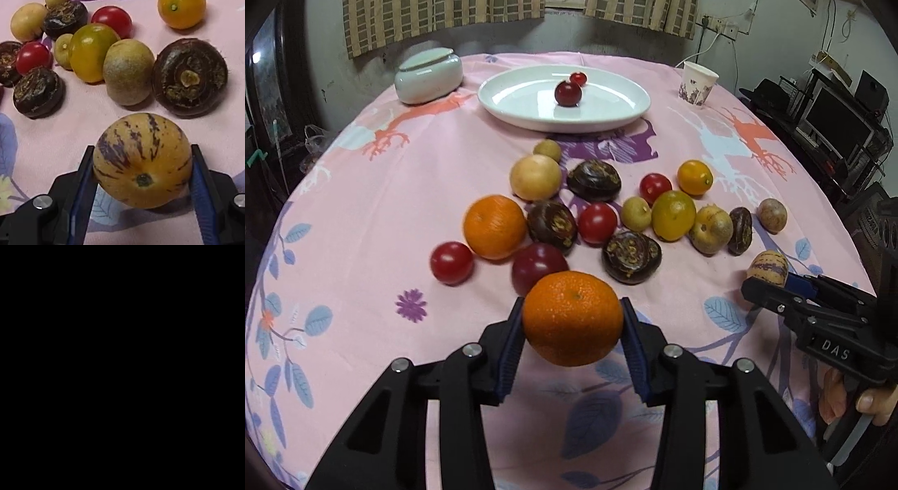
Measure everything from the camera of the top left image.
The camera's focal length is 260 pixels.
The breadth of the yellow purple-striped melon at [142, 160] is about 0.039 m.
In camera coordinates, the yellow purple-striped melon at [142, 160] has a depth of 0.094 m.
